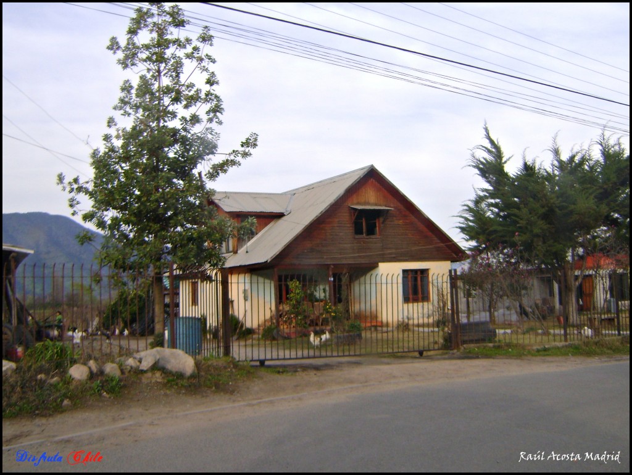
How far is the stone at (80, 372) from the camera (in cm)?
818.8
